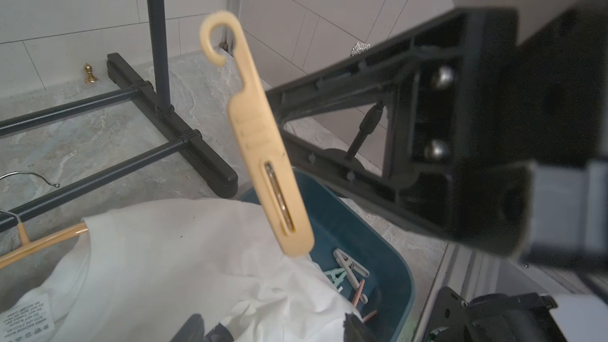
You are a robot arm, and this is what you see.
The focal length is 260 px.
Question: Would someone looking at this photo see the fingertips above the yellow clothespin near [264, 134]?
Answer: No.

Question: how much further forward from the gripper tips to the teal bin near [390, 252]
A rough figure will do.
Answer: For the fingertips to be even with the teal bin near [390, 252], the arm must advance 21 centimetres.

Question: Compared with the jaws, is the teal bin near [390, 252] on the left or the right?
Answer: Horizontally, the teal bin near [390, 252] is offset from the gripper to the right.

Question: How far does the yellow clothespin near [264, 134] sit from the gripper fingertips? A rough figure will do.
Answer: The gap from the gripper tips to the yellow clothespin near [264, 134] is around 6 centimetres.

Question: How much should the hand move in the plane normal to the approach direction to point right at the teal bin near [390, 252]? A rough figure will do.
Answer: The alignment correction needed for the teal bin near [390, 252] in the gripper's frame is 16 centimetres right and 16 centimetres down.

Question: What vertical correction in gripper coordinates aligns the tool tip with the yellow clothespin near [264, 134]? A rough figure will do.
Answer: The gripper's vertical error to the yellow clothespin near [264, 134], expressed in its own frame, is 6 centimetres up.

